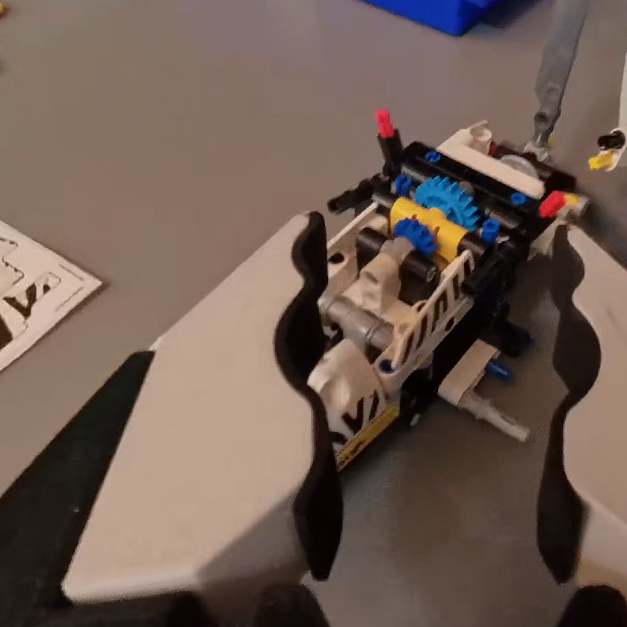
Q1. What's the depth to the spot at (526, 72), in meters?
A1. 0.303 m

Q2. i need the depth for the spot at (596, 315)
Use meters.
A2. 0.092 m

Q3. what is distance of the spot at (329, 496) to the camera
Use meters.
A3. 0.073 m

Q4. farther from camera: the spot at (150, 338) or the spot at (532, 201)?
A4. The spot at (150, 338)

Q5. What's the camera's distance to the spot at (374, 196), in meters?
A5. 0.183 m

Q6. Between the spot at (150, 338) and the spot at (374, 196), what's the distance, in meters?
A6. 0.103 m

